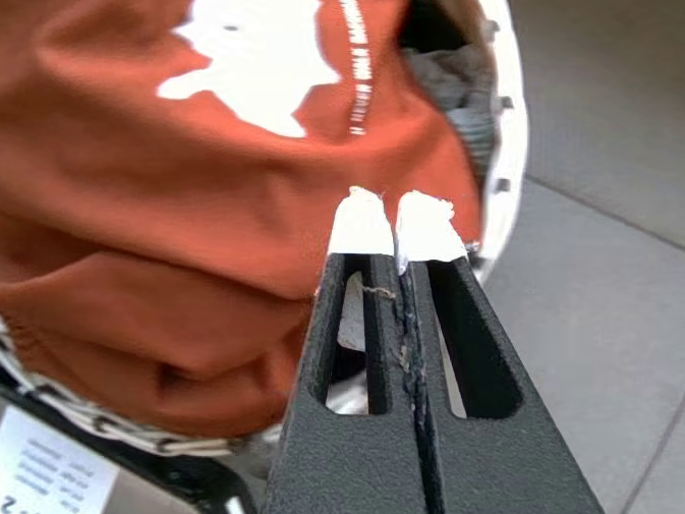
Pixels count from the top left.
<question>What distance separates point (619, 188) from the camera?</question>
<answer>64.1 cm.</answer>
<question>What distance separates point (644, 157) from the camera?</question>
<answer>63.6 cm.</answer>
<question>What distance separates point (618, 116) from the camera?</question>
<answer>64.0 cm.</answer>
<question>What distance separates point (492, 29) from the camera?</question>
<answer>33.0 cm.</answer>
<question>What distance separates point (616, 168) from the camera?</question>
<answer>64.1 cm.</answer>
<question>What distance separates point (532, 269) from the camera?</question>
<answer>66.0 cm.</answer>
